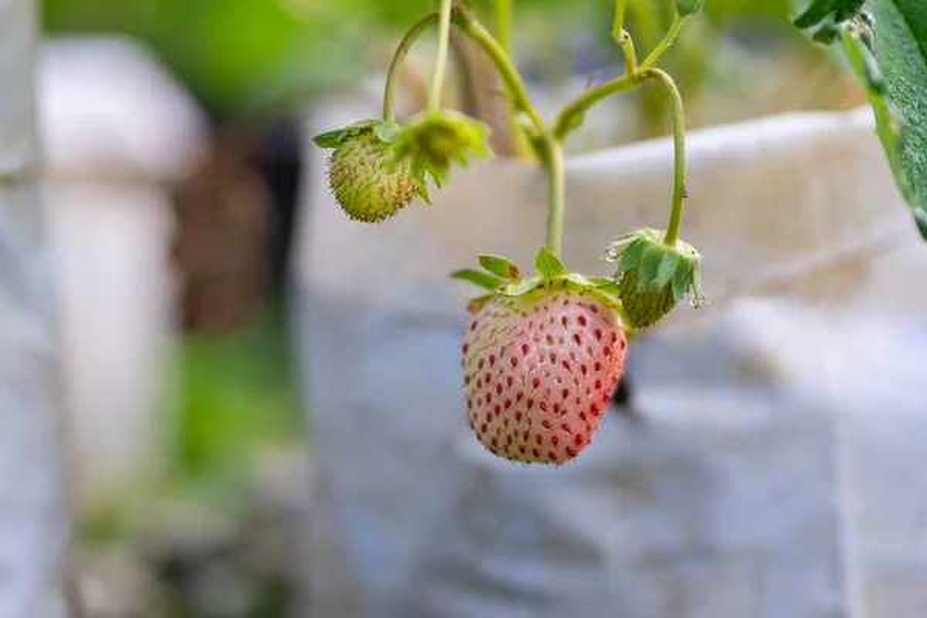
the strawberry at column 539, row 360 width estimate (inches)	1
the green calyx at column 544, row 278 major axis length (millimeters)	31
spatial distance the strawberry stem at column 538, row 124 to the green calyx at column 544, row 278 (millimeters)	37
